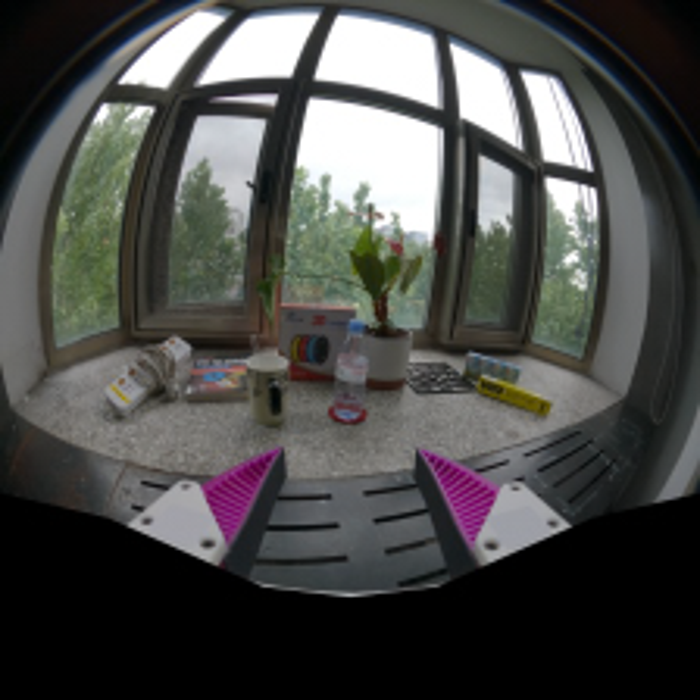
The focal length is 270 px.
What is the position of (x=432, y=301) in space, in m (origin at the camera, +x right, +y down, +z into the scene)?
(0.366, -0.211, 1.166)

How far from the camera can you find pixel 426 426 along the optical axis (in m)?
0.594

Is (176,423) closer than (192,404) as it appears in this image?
Yes

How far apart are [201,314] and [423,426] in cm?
88.7

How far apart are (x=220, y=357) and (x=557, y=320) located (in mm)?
1660

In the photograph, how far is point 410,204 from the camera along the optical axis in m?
1.032

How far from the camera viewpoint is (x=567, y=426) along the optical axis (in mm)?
583

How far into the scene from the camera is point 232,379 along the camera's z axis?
673 millimetres

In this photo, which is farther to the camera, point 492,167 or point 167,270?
point 492,167

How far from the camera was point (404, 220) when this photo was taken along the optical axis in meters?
1.050

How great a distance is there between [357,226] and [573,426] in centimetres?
105.7

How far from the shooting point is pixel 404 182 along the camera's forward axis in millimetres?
994

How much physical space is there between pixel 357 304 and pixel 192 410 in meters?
0.776

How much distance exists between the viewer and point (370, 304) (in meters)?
1.136

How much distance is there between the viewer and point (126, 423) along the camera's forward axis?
0.427 m

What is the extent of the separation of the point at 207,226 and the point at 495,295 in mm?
1339

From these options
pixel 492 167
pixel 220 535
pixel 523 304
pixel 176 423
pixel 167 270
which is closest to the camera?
pixel 220 535

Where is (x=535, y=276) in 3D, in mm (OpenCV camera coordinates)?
(1017, -398, 1205)

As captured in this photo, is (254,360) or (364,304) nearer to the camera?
(254,360)

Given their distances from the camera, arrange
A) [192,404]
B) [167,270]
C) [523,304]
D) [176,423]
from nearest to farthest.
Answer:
[176,423], [192,404], [167,270], [523,304]

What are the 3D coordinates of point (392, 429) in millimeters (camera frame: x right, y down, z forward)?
(92, 176, 577)

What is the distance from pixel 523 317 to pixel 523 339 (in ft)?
0.484

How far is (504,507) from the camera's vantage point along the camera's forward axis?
0.078m
